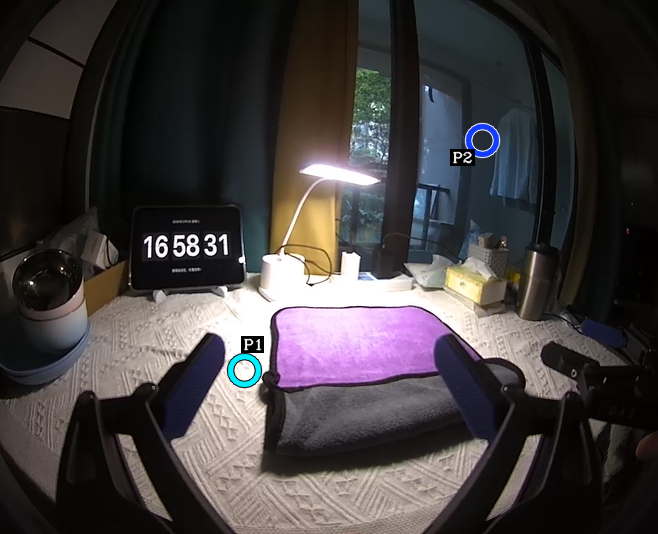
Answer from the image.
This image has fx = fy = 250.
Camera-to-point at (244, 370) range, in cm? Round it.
About 27 cm.
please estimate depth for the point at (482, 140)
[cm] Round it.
About 183 cm.
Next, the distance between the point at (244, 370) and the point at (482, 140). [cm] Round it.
About 257 cm.
